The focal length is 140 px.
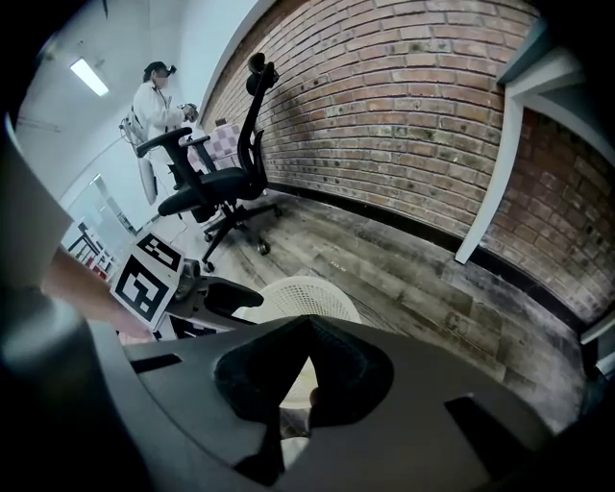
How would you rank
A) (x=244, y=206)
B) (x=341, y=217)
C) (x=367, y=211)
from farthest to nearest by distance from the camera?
(x=244, y=206)
(x=341, y=217)
(x=367, y=211)

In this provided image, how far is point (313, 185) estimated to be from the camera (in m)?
1.07

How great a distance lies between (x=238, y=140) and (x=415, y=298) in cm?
100.2

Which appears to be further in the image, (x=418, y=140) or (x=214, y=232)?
(x=214, y=232)

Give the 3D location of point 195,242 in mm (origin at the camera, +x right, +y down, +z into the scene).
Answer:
(-1043, -16, 1114)

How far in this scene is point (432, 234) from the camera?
1.945ft

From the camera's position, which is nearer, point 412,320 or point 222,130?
point 412,320

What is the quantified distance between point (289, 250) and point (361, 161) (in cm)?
61.0

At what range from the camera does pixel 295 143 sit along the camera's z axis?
0.91 m

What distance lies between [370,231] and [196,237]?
1472 mm

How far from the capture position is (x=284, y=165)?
1.16 meters

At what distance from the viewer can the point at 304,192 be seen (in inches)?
46.62

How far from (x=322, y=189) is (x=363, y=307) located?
0.83 m

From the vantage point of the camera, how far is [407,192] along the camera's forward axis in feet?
1.94

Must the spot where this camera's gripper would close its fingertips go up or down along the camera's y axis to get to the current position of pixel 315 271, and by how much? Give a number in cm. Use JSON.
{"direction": "down", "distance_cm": 7.2}

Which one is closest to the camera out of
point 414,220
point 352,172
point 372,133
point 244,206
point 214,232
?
point 372,133

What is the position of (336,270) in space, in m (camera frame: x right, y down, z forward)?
(0.116, 0.117, 0.639)

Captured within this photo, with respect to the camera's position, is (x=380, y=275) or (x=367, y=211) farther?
(x=367, y=211)

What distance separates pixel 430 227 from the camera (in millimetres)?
587

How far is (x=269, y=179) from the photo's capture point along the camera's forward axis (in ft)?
4.96

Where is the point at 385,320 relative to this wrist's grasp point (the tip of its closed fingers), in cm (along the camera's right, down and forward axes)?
(27.1, 21.5, 33.8)

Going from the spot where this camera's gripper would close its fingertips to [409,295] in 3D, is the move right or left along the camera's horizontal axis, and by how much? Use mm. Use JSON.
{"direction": "right", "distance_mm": 389}

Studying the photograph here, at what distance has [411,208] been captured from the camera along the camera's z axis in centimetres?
62.2

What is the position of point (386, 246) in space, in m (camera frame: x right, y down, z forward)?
(0.376, 0.010, 0.672)

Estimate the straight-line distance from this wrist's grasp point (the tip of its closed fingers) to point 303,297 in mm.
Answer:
275

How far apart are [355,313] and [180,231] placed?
2071mm

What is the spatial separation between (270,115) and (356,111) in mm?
740
